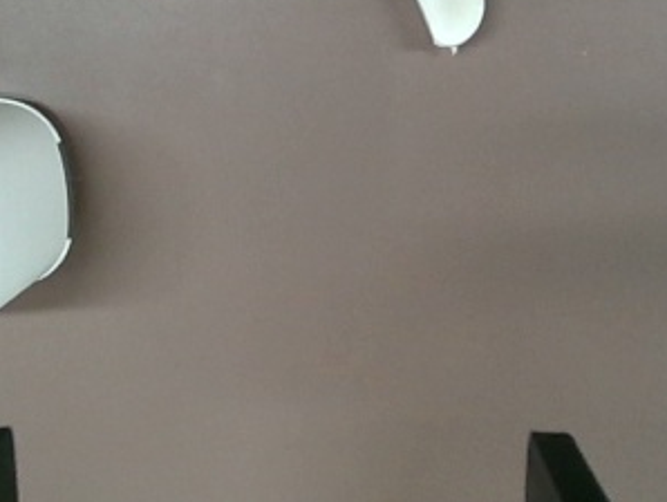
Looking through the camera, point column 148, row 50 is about 23.5 inches away.
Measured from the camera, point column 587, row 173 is 24.1 inches away.
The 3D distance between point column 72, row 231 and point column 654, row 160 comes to 16.5 inches.
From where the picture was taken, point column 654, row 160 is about 24.0 inches away.
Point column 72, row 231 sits 24.9 inches from the camera.
